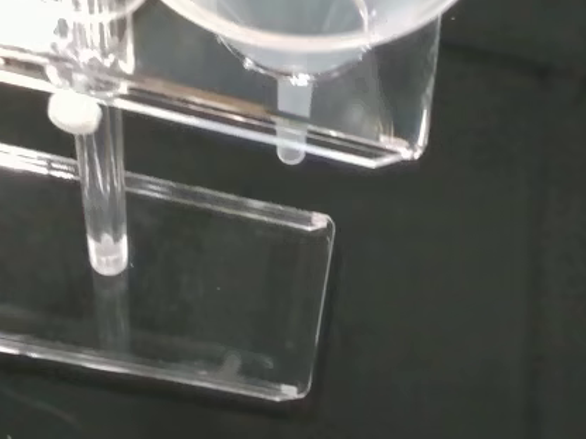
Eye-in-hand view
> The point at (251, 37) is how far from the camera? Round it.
19 centimeters
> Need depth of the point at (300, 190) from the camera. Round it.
43 centimeters
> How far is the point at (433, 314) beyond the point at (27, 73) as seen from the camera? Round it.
19 centimeters
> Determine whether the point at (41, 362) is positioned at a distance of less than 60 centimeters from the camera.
yes
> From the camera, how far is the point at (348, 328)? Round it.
40 centimeters
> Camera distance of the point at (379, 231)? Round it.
43 centimeters
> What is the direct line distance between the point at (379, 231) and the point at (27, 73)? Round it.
24 centimeters
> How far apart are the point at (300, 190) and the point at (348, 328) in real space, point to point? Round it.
8 centimeters
